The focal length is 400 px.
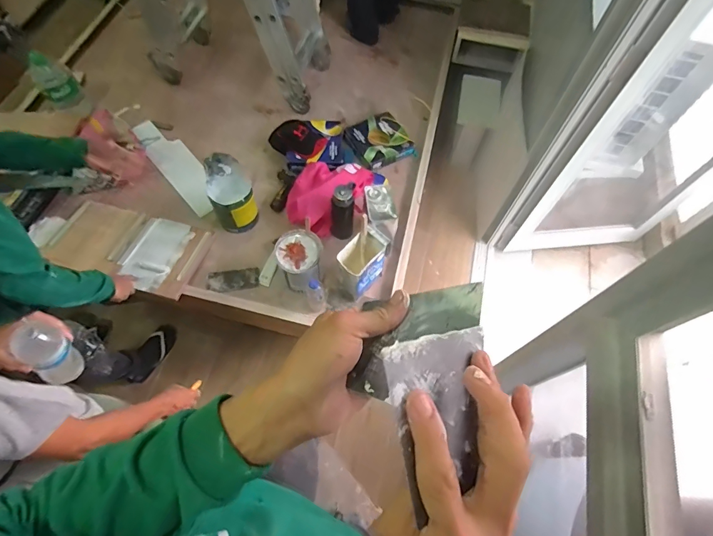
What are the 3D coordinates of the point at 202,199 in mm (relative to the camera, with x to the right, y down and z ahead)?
(-696, -309, 1819)

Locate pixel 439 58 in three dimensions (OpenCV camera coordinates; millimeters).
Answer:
(429, -1082, 2084)

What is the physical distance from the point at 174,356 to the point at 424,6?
7.022 ft

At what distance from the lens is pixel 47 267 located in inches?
35.63

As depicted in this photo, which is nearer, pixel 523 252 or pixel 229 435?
pixel 229 435

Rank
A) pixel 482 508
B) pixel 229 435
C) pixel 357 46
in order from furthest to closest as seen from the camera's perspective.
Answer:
pixel 357 46 > pixel 229 435 > pixel 482 508

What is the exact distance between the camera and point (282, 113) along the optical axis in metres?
1.966

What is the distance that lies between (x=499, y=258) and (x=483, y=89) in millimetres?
861

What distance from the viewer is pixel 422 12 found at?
2.130 metres

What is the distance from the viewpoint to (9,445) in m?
0.559

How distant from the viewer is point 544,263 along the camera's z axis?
2.023m

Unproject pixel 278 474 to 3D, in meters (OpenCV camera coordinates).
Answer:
(-0.116, 0.308, 0.602)

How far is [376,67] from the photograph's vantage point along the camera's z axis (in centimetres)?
210.1

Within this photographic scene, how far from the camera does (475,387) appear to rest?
227 millimetres

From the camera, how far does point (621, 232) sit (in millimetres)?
1962

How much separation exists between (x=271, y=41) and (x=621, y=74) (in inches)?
49.24

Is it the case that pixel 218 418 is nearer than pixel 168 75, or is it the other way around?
pixel 218 418

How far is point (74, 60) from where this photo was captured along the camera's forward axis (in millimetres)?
1936

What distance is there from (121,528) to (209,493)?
0.232 ft

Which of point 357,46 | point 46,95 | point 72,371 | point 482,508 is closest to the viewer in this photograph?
point 482,508

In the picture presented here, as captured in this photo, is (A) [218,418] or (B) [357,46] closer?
(A) [218,418]

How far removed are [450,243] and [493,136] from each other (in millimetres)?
605

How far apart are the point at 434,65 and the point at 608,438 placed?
1.941 metres
